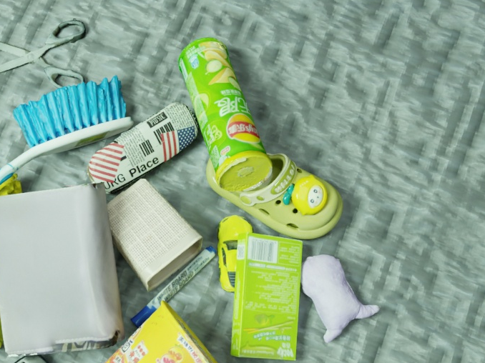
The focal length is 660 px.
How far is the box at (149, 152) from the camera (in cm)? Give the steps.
Endpoints: (90, 180), (194, 117)
Real size ≈ 16.2 cm
Apparent size = √((194 - 90)² + (180 - 117)²) = 122 px
Depth = focal length × real size / apparent size = 660 × 16.2 / 122 = 87.6 cm
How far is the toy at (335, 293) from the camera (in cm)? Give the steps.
Endpoints: (308, 257), (349, 322)
Real size ≈ 10.1 cm
Apparent size = √((349 - 308)² + (322 - 257)²) = 77 px
Depth = focal length × real size / apparent size = 660 × 10.1 / 77 = 86.6 cm
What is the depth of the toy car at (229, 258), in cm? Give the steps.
Endpoints: (244, 218), (222, 287)
Real size ≈ 9.7 cm
Apparent size = √((244 - 222)² + (287 - 218)²) = 72 px
Depth = focal length × real size / apparent size = 660 × 9.7 / 72 = 88.9 cm
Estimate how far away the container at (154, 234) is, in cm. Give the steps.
Endpoints: (120, 192), (179, 270)
Real size ≈ 12.6 cm
Apparent size = √((179 - 120)² + (270 - 192)²) = 98 px
Depth = focal length × real size / apparent size = 660 × 12.6 / 98 = 84.9 cm
